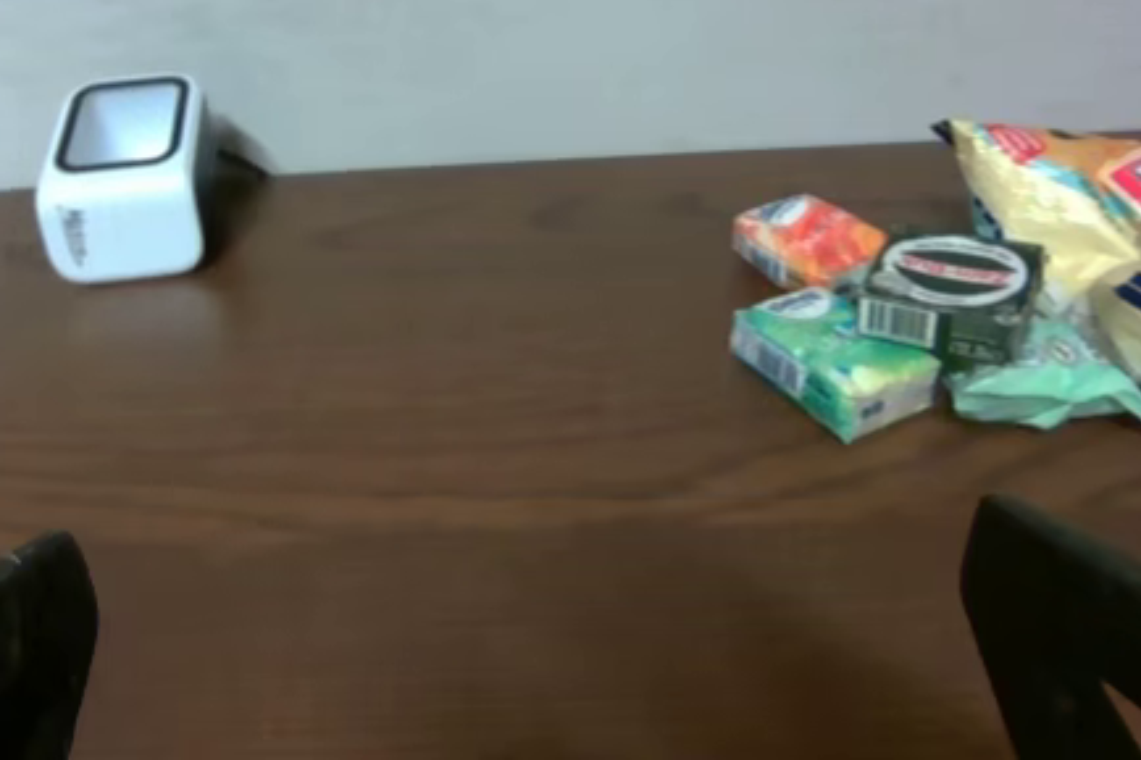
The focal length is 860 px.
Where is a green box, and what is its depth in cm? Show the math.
Location: (829, 372)
Endpoints: (749, 306), (911, 414)
Size in pixels = sqrt((911 - 749)^2 + (414 - 306)^2) = 195 px
Actual size ≈ 8.1 cm
Depth = focal length * actual size / size in pixels = 860 * 8.1 / 195 = 35.7 cm
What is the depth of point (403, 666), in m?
0.274
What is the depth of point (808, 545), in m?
0.307
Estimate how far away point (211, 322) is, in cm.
45.9
